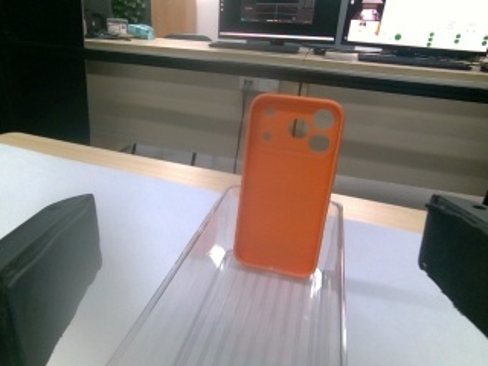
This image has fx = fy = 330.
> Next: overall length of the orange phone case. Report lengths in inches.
6.0
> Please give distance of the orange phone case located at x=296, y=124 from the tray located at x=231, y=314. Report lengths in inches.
6.3
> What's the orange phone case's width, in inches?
2.9
